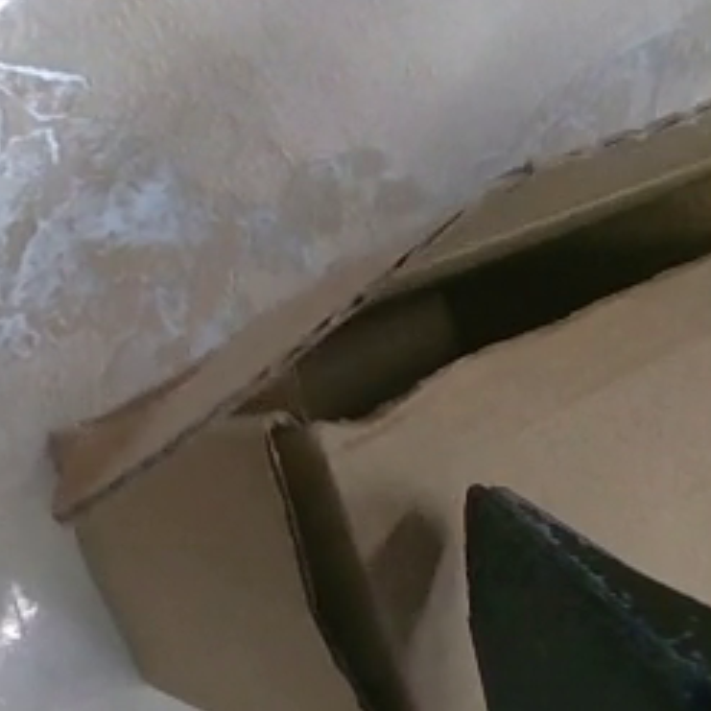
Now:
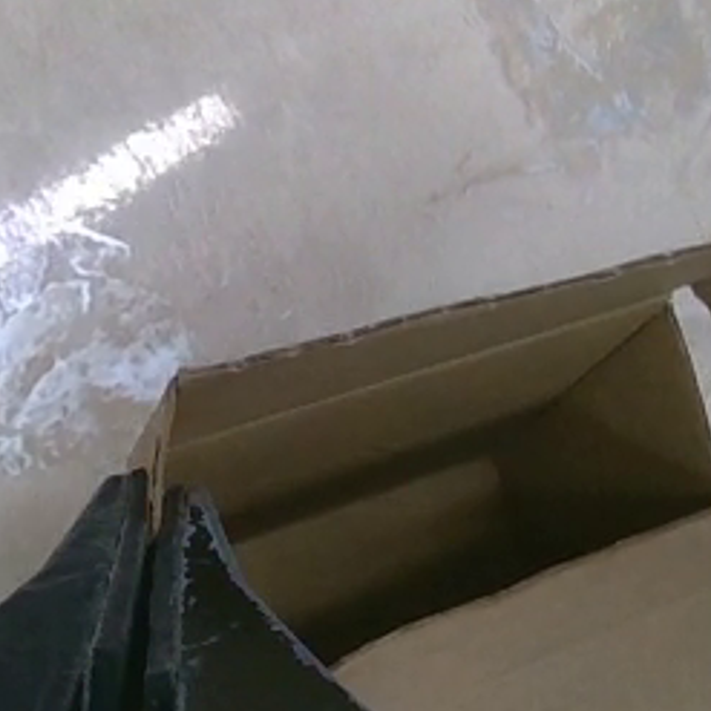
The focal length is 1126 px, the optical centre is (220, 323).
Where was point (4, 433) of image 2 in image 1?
[3, 314]
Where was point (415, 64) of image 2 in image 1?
out of view
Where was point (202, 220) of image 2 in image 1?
[156, 33]
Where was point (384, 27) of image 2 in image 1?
out of view
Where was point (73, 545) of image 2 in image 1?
on the gripper
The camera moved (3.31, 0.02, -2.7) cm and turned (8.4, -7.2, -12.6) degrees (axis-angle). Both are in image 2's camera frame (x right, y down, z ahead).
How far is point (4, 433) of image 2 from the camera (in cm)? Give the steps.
Match in image 1: (3, 314)
Lens distortion: small
Without the rotation = (3, 314) rotated by (-8.4, 7.2, 12.6) degrees = (134, 446)
Shift in x = 134 - 4 = 130 px
Pixels from centre = 134 - 220 = -86 px
Depth = (focal length * move right - pixels from centre * move ahead) / shift = (1126 * 3.31 - (-86) * (-2.7)) / 130 = (3727.06 - 232.2) / 130 = 3494.86 / 130 = 26.9 cm
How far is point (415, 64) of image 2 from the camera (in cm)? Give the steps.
Match in image 1: out of view, so can't triangulate
Depth ~ 31.8 cm
